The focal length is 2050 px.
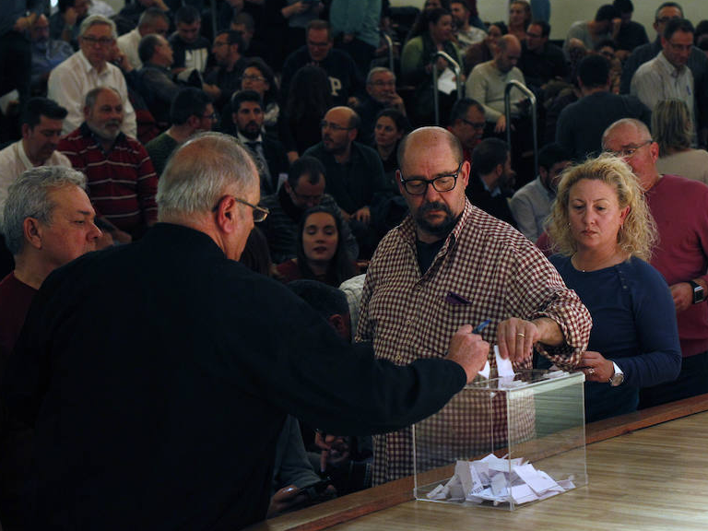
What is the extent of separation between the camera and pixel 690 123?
1088 cm

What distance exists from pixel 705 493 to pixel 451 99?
1333cm

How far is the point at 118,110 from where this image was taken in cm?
1140

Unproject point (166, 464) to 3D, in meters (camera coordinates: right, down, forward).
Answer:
(-0.35, 0.37, 3.78)

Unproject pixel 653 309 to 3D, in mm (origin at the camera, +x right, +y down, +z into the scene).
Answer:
(895, 131, 6121)

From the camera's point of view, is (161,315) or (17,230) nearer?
(161,315)

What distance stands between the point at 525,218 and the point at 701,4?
49.7 ft

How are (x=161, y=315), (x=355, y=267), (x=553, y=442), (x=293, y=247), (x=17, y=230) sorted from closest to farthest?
(x=161, y=315) → (x=553, y=442) → (x=17, y=230) → (x=355, y=267) → (x=293, y=247)

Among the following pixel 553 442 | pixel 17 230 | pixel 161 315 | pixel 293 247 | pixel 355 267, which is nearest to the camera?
pixel 161 315

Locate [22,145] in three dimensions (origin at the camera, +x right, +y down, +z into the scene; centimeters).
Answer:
(-178, -65, 1097)

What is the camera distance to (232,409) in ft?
12.7

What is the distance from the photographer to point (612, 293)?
623cm

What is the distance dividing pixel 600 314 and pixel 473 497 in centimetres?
197

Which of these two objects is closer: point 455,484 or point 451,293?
point 455,484

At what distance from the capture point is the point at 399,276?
5.78 meters

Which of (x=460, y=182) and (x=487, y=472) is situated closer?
(x=487, y=472)

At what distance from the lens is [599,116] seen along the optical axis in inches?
509

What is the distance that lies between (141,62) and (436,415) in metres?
12.0

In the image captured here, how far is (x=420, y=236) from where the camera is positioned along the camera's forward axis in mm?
5787

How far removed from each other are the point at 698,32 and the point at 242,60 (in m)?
6.89

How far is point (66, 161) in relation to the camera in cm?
1103

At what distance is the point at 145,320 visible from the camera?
12.6 ft

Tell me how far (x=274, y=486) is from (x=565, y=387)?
1251 mm
